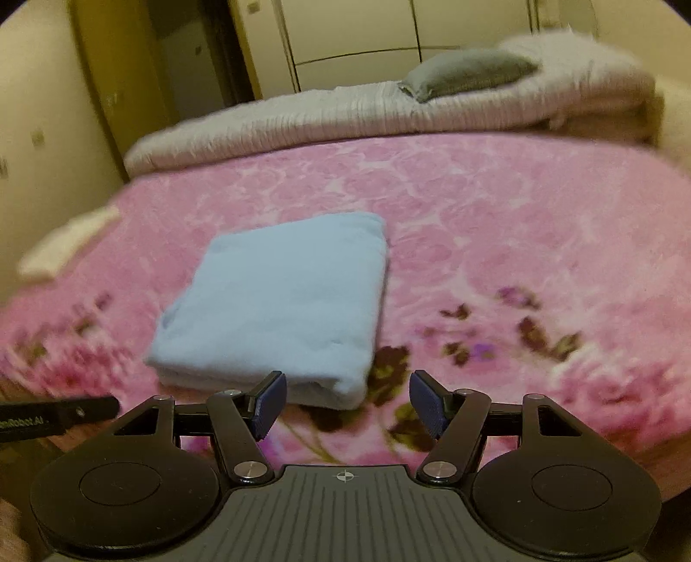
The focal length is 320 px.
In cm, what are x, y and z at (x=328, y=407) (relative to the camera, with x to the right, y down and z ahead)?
(-1.8, 8.9, 26.5)

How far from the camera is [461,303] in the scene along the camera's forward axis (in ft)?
1.104

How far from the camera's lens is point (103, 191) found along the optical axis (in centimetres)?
158.7

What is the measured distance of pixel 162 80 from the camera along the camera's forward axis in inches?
62.00

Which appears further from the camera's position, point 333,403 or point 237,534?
point 333,403

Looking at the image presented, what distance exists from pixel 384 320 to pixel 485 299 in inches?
4.57

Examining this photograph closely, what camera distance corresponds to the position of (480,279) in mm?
360

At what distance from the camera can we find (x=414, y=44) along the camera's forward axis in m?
1.548

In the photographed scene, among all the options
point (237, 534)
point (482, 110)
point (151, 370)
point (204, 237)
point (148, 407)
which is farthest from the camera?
point (482, 110)

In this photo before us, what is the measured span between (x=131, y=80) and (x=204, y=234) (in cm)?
183.4

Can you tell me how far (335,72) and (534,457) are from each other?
7.470ft

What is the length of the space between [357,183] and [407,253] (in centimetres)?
27.7

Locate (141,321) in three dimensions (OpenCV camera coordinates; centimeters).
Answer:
(-31.3, 2.8, 41.4)

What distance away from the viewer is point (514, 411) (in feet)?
0.263

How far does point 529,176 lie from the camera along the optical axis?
0.545 m

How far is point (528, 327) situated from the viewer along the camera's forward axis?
292 millimetres

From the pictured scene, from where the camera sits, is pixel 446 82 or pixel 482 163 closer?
pixel 482 163

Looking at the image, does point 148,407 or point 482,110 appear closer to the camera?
point 148,407

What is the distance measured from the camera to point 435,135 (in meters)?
0.778

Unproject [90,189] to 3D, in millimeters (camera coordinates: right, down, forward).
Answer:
(-1663, -729, 1477)

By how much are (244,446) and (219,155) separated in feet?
3.488

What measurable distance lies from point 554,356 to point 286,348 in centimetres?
25.3

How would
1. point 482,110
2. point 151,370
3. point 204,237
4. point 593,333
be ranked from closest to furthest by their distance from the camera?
point 593,333
point 151,370
point 204,237
point 482,110
